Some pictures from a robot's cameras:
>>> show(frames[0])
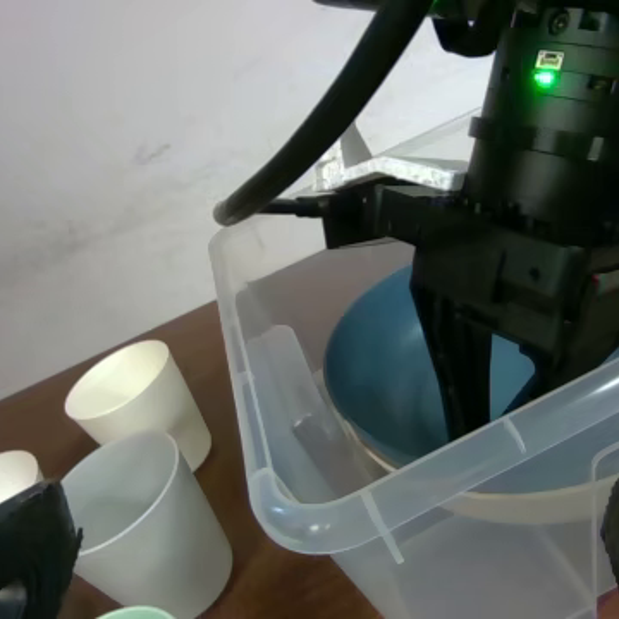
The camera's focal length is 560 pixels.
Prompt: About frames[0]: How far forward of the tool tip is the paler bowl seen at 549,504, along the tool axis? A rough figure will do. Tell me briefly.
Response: 3 inches.

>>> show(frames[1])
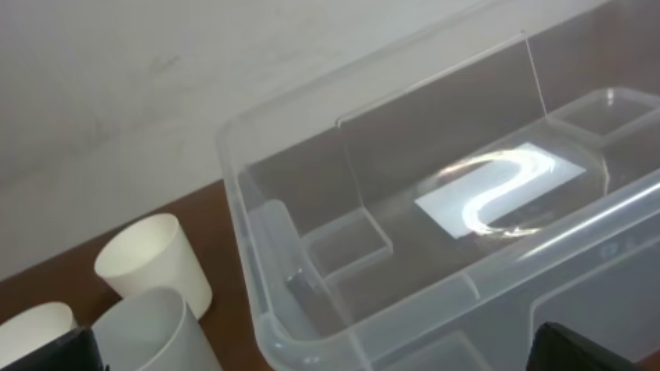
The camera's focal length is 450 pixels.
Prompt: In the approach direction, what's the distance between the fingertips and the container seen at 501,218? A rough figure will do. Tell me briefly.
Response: Still 9 inches.

